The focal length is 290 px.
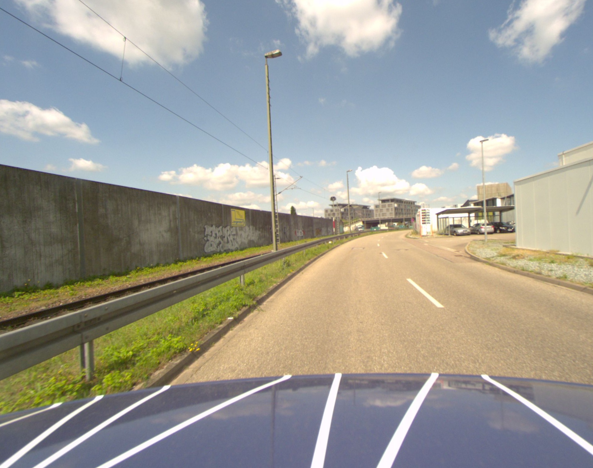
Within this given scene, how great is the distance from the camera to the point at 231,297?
21.8ft

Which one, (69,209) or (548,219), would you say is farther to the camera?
(69,209)

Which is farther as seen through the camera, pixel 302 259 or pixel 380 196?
pixel 380 196

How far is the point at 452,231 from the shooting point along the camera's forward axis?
3280 cm

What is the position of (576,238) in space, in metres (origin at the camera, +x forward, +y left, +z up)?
(8.59, -9.77, -0.17)

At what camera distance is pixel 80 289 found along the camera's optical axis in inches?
459

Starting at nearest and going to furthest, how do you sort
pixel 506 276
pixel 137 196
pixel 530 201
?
pixel 506 276 < pixel 530 201 < pixel 137 196

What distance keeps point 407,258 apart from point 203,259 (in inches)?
502

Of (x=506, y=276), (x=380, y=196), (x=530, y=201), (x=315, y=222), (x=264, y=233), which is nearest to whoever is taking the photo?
(x=506, y=276)

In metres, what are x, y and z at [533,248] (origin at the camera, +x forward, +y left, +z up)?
(11.05, -10.37, -0.65)

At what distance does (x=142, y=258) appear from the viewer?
15547 millimetres

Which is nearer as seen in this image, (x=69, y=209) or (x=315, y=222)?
(x=69, y=209)

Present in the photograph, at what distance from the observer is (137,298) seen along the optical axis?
9758 millimetres

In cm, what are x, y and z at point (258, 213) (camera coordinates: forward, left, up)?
(3144, 374, 218)

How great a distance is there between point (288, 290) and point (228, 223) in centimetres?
1802

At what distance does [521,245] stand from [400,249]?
27.4ft

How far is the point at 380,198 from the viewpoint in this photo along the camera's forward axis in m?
69.1

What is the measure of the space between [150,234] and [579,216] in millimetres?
18690

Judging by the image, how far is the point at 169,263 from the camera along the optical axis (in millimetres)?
17399

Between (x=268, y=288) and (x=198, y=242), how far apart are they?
45.7 feet

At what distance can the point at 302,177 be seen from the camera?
29773 mm

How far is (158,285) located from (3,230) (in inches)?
179

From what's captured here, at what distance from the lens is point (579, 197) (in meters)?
8.36
